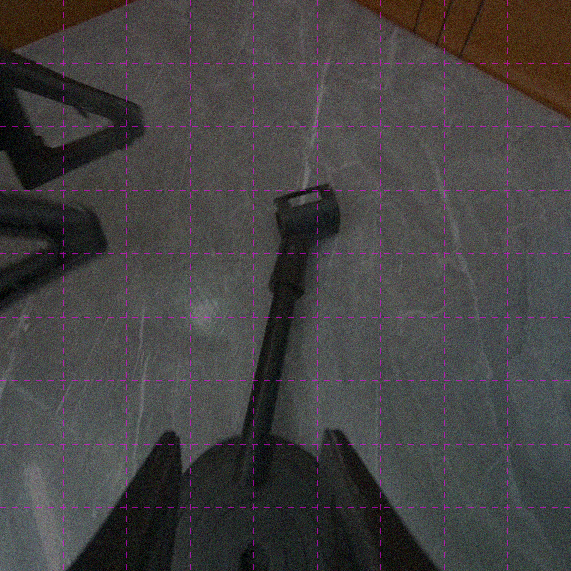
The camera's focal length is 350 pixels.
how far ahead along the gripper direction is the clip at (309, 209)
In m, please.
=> ~0.193 m
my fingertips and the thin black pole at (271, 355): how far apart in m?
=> ~0.126 m
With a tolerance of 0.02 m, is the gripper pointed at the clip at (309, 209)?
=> Nope
